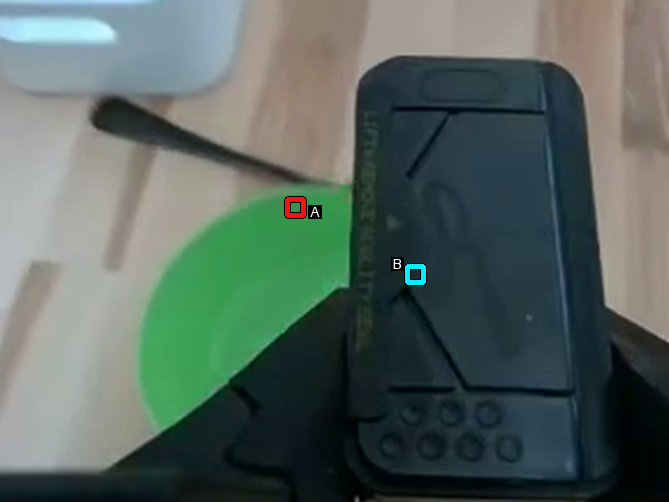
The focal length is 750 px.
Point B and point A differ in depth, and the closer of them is point B.
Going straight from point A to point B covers 22 cm.
